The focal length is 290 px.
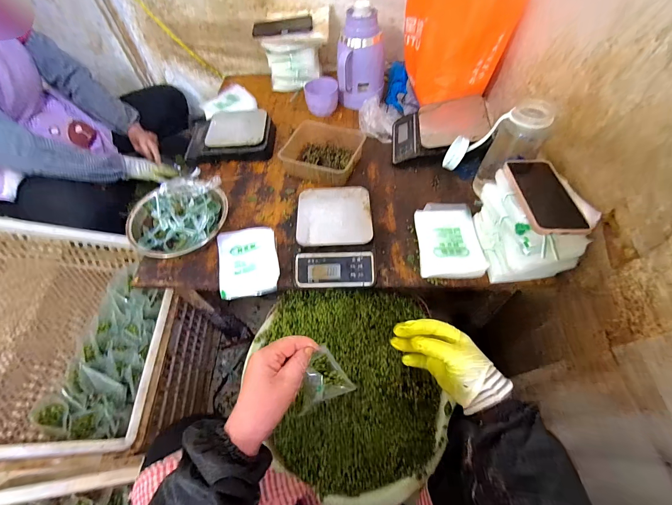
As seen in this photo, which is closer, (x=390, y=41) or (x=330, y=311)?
(x=330, y=311)

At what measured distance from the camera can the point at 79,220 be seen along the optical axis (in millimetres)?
801

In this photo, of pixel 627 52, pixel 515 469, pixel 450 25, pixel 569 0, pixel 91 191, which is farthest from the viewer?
pixel 91 191

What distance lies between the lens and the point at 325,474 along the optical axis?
0.477 meters

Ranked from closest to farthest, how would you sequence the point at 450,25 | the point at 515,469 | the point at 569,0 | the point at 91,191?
the point at 515,469
the point at 569,0
the point at 450,25
the point at 91,191

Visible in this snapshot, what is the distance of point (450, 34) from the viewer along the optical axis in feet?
2.124

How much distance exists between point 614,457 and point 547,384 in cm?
13.4

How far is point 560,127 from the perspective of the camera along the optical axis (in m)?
0.528

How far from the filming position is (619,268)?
425 mm

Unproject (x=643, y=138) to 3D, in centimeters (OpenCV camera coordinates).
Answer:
(40.6, -15.0, 38.9)

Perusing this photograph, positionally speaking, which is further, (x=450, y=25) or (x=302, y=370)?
(x=450, y=25)

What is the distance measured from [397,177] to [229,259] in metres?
0.419

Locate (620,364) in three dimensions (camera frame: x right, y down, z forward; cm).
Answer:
(40.8, 16.1, 42.3)

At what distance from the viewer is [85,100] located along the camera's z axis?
909 millimetres

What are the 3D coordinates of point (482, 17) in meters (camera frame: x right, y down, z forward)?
(0.300, -0.480, 0.602)

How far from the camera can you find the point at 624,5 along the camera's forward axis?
0.404 metres

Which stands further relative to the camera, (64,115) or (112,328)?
(64,115)

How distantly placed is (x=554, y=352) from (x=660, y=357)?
201mm

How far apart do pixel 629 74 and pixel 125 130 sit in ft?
3.983

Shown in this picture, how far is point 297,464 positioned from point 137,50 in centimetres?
123.2

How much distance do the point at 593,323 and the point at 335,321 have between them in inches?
16.73

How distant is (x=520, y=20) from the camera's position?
0.612m

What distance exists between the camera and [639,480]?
0.388 meters
